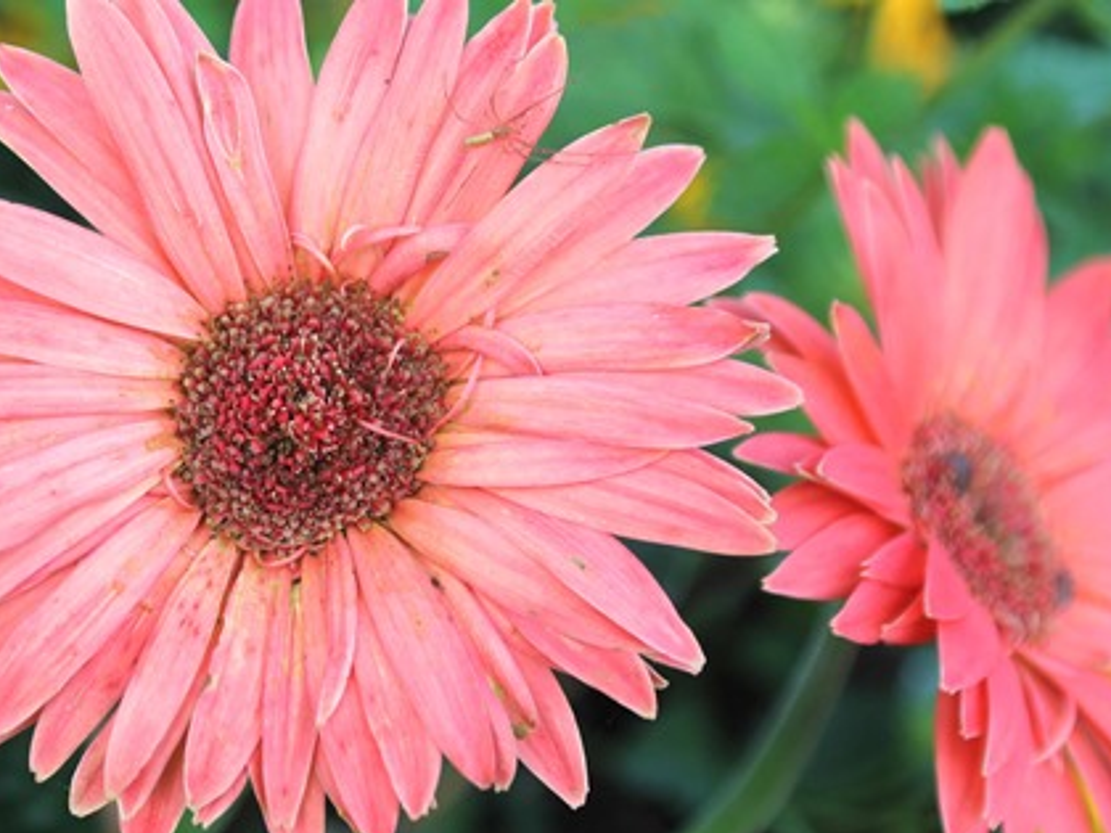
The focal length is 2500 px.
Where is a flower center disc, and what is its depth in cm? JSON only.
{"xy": [305, 416], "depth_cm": 24.5}
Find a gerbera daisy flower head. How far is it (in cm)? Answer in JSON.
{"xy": [1001, 514], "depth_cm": 27.5}
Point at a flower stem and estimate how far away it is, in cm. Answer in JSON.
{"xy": [723, 810], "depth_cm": 28.0}
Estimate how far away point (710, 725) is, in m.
0.342
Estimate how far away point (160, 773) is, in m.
0.230
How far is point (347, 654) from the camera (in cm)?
22.9
